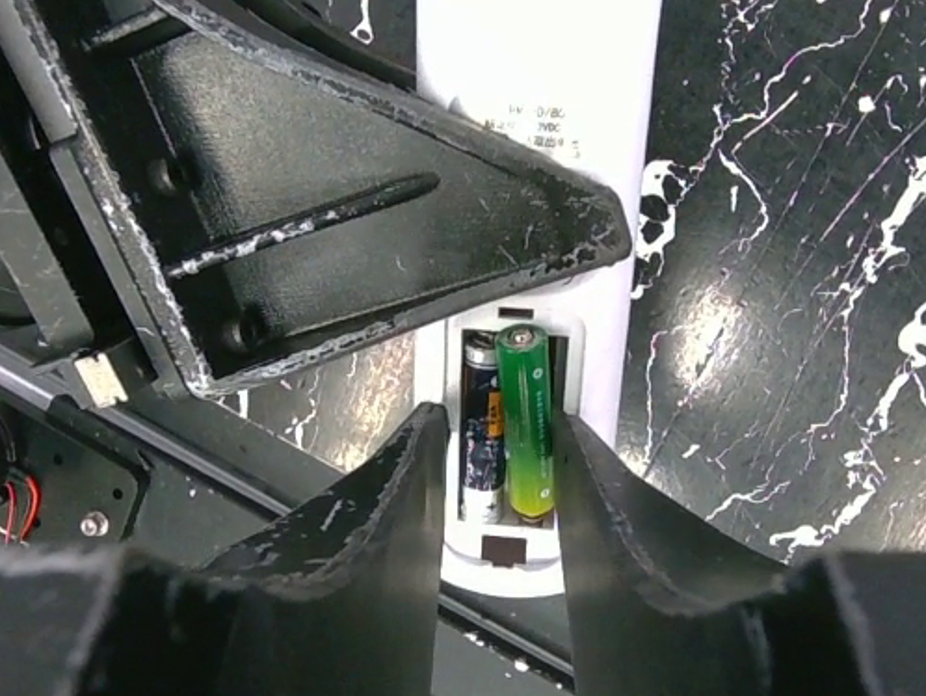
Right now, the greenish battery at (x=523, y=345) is 0.02 m from the gripper tips.
